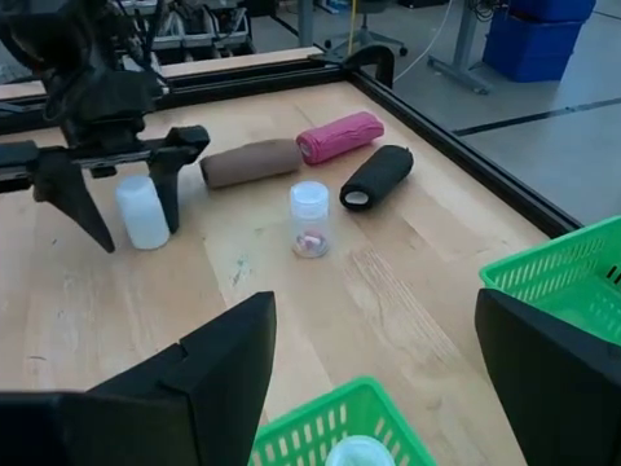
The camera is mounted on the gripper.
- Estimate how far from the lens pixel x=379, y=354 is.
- 0.289 meters.
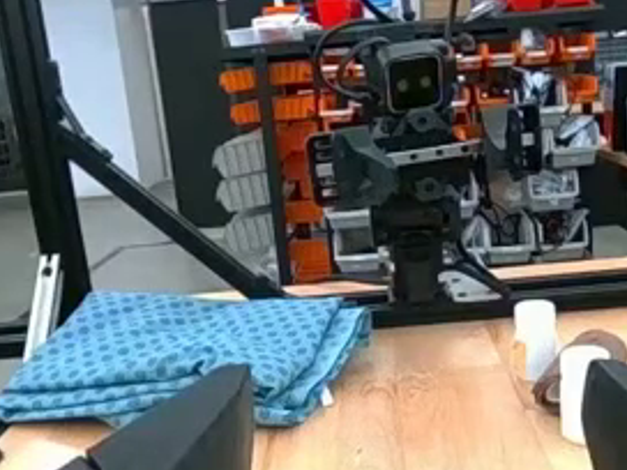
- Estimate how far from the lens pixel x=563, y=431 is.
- 0.503 meters.
